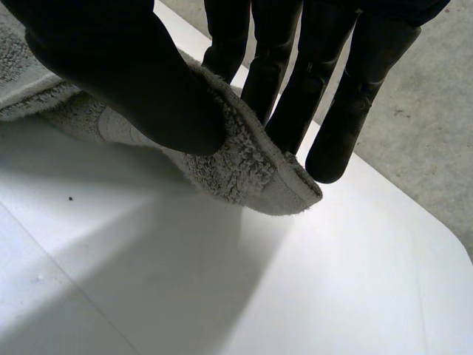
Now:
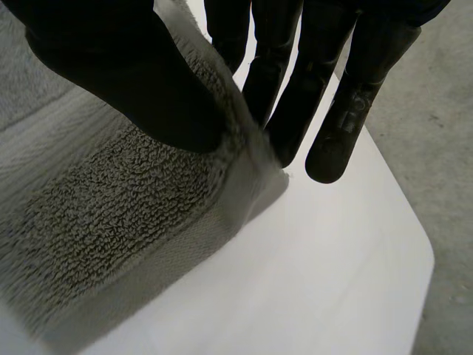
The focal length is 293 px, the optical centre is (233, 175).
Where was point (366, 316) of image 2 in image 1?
[453, 329]
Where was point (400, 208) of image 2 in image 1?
[409, 205]
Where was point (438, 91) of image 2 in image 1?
[392, 87]
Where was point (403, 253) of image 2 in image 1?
[438, 247]
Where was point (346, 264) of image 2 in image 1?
[402, 276]
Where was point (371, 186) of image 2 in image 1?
[375, 192]
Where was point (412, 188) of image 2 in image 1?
[407, 183]
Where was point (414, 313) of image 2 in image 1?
out of view
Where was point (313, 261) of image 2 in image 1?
[374, 284]
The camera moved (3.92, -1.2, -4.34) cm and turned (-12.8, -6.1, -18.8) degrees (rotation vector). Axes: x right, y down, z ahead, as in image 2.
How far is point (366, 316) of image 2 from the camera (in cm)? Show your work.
Match in image 1: (453, 329)
Lens distortion: small
Corrected for the turn = (453, 329) rotated by (12.8, 6.1, 18.8) degrees = (426, 325)
Shift in x = 426 - 366 = 60 px
Pixels from centre = 426 - 233 = 193 px
Depth = (focal length × move right - pixels from centre × move ahead) / shift = (293 × 3.92 - 193 × (-4.34)) / 60 = (1148.56 - (-837.62)) / 60 = 1986.18 / 60 = 33.1 cm
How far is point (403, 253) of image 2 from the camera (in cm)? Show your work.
Match in image 1: (438, 247)
Lens distortion: small
Corrected for the turn = (438, 247) rotated by (12.8, 6.1, 18.8) degrees = (449, 252)
Shift in x = 449 - 403 = 46 px
Pixels from centre = 449 - 233 = 216 px
Depth = (focal length × move right - pixels from centre × move ahead) / shift = (293 × 3.92 - 216 × (-4.34)) / 46 = (1148.56 - (-937.44)) / 46 = 2086 / 46 = 45.3 cm
